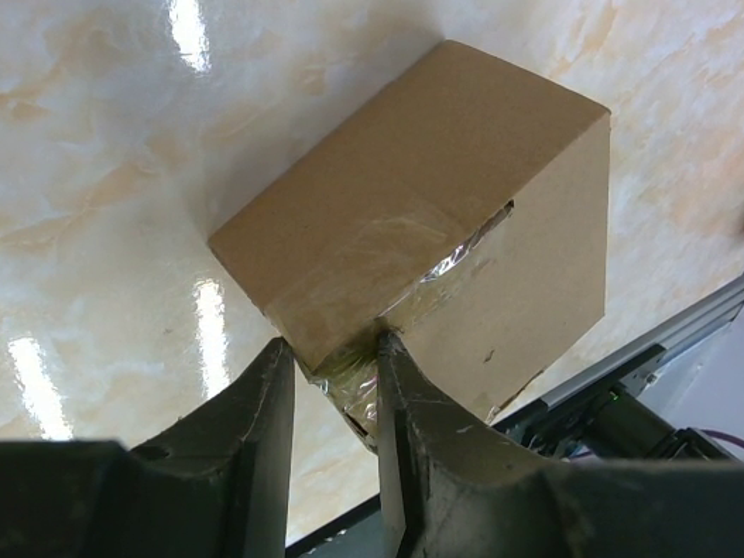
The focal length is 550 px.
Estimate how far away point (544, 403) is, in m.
0.446
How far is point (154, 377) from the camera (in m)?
0.187
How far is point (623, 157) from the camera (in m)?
0.288
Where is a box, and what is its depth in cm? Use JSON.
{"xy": [473, 156], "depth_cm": 14.6}
